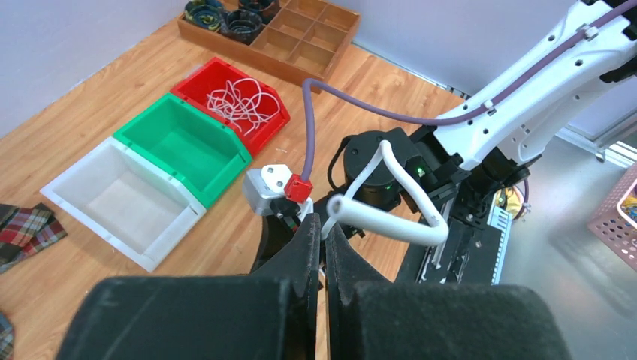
Determine if the white bin near (113, 190) sits right or left of the wooden divider tray near (299, 45) in the picture.
=> left
To bring the wooden divider tray near (299, 45) to the plaid cloth near (31, 230), is the motion to the right or to the left in the image?
=> left
Which vertical direction in the frame gets the white bin near (113, 190) over to the wooden divider tray near (299, 45)?
=> up
Is the white bin near (113, 190) narrow enough for the robot's fingers, which open to 2.8 inches? Answer yes or no.
=> no
When the wooden divider tray near (299, 45) is moved to the plaid cloth near (31, 230), is the motion up or down in the image?
=> down
The plaid cloth near (31, 230) is where the wooden divider tray near (299, 45) needs to go. Does it have to move closer to the camera or farther from the camera?
=> closer
